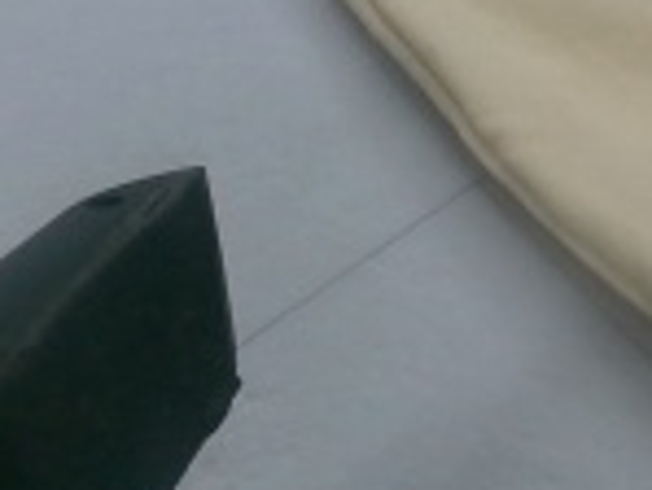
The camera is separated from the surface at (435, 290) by sixteen centimetres.
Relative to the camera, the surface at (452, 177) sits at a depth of seventeen centimetres.
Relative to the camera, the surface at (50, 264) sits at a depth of eight centimetres.
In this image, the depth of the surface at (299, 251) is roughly seventeen centimetres.
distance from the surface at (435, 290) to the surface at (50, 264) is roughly nine centimetres
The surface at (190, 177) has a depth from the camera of ten centimetres.
